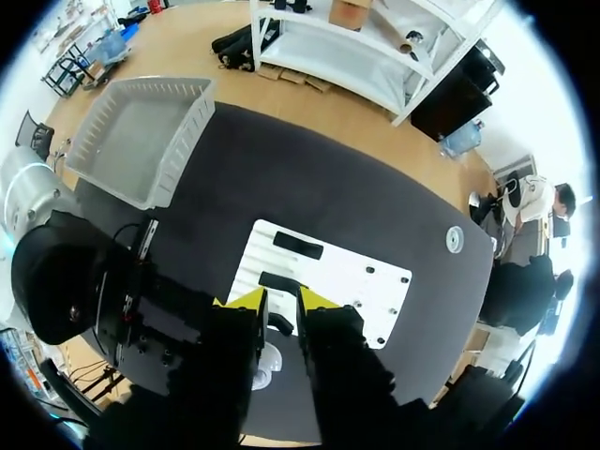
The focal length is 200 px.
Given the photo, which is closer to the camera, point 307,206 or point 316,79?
point 307,206

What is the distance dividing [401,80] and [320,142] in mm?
1572

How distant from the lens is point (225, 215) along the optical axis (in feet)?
0.993

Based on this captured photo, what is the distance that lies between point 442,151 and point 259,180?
1.738 metres

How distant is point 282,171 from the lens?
322 mm

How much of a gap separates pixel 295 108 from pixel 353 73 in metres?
0.539

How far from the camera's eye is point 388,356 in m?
0.290

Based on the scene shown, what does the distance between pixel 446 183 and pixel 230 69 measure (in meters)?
1.964

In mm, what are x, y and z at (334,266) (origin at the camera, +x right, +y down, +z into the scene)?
(71, 75, 299)

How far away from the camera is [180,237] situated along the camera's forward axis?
0.290m

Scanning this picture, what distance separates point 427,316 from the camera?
30.7cm

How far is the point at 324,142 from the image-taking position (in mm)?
337

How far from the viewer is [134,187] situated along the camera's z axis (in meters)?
0.298

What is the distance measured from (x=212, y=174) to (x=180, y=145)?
76mm

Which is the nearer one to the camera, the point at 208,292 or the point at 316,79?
the point at 208,292

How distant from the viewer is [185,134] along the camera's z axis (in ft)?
0.845

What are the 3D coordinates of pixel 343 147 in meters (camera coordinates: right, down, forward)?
(0.101, -0.131, 0.340)

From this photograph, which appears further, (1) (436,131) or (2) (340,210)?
(1) (436,131)

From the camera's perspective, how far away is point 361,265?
11.91 inches

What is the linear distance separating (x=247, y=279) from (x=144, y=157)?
0.314 m

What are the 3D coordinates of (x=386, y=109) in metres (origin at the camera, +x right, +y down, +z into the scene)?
(0.778, -0.871, 1.259)
